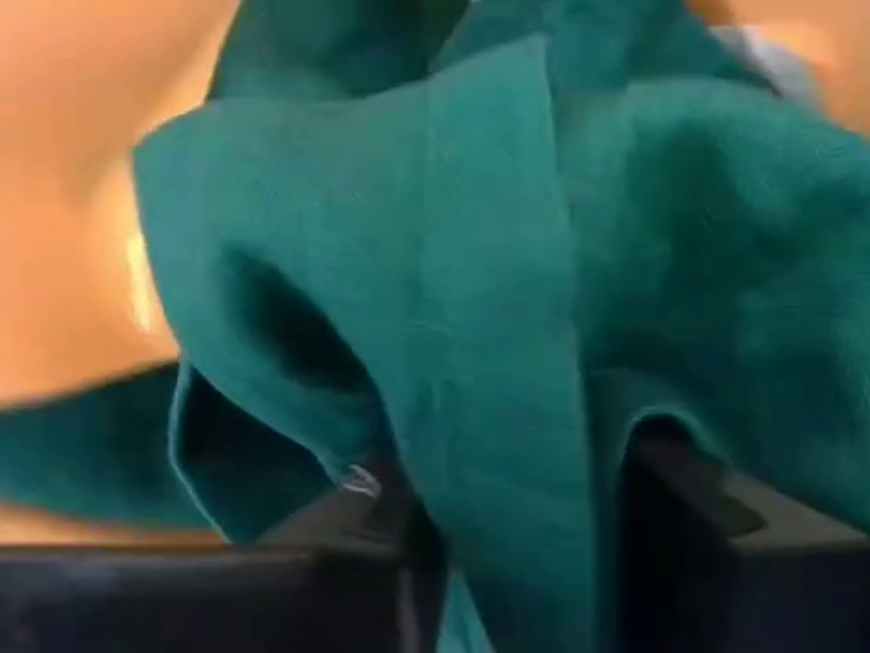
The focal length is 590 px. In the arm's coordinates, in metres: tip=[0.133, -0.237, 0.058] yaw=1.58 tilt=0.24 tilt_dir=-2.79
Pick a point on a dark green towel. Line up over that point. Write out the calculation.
Dark green towel: at (510, 436)
Where the gripper would land: (538, 427)
Error right in the image ≈ -0.004 m
Error up in the image ≈ 0.009 m
Image right, in the arm's axes = (cos(yaw), sin(yaw)) = (cos(1.58), sin(1.58)) = (-0.009, 1.000)
Image up, in the arm's axes = (-sin(yaw), cos(yaw)) = (-1.000, -0.009)
Move = error right * image right + error up * image up = -0.004 * (-0.009, 1.000) + 0.009 * (-1.000, -0.009) = (-0.009, -0.004) m
Target = tip + move = (0.133, -0.237) + (-0.009, -0.004) = (0.124, -0.241) m
Distance to move = sqrt((-0.009)^2 + (-0.004)^2) = 0.010 m
Lined up to begin with (within 0.02 m)? 0.010 < 0.02, so yes
